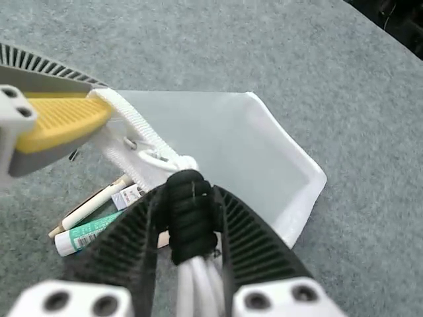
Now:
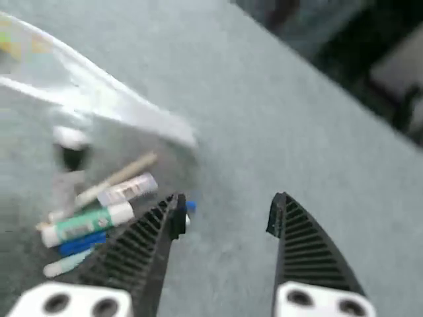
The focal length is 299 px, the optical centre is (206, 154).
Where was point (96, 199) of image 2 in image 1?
[111, 201]
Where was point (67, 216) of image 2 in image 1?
[81, 220]
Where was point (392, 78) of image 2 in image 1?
out of view
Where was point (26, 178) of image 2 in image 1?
[37, 180]
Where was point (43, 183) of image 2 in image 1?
[56, 184]
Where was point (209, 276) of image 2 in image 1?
hidden
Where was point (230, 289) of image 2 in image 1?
hidden
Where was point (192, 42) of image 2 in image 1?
out of view
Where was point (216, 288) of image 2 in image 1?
hidden
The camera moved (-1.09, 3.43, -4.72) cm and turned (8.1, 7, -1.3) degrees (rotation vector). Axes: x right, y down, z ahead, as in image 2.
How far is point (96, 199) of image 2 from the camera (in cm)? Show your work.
In image 1: (111, 201)
Lens distortion: small
Without the rotation = (111, 201) rotated by (-8.1, -7, 1.3) degrees = (63, 246)
Shift in y = 246 - 199 = 47 px
Pixels from centre = 246 - 154 = 92 px
Depth = (focal length × move down - pixels from centre × move ahead) / shift = (299 × 3.43 - 92 × (-4.72)) / 47 = (1025.57 - (-434.24)) / 47 = 1459.81 / 47 = 31.1 cm
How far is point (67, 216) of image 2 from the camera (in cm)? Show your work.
In image 1: (81, 220)
Lens distortion: small
Without the rotation = (81, 220) rotated by (-8.1, -7, 1.3) degrees = (27, 268)
Shift in y = 268 - 216 = 52 px
Pixels from centre = 268 - 154 = 114 px
Depth = (focal length × move down - pixels from centre × move ahead) / shift = (299 × 3.43 - 114 × (-4.72)) / 52 = (1025.57 - (-538.08)) / 52 = 1563.65 / 52 = 30.1 cm
